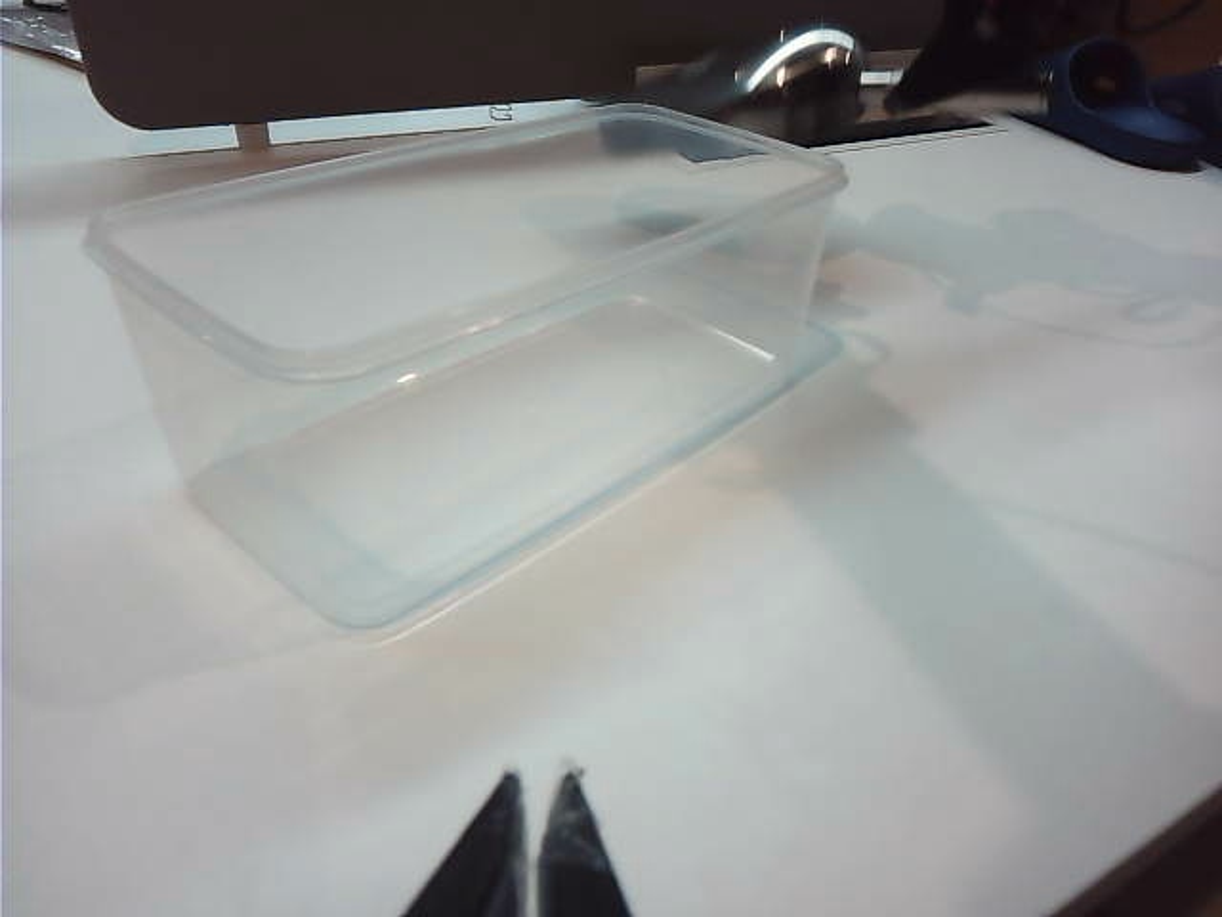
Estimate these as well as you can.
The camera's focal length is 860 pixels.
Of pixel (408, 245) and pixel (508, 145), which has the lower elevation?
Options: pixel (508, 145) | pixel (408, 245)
pixel (408, 245)

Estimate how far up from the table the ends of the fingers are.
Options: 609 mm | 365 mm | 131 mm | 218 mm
131 mm

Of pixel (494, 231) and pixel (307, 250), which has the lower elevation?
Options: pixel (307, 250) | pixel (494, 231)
pixel (494, 231)

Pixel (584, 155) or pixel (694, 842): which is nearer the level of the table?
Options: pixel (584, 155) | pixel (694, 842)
pixel (694, 842)

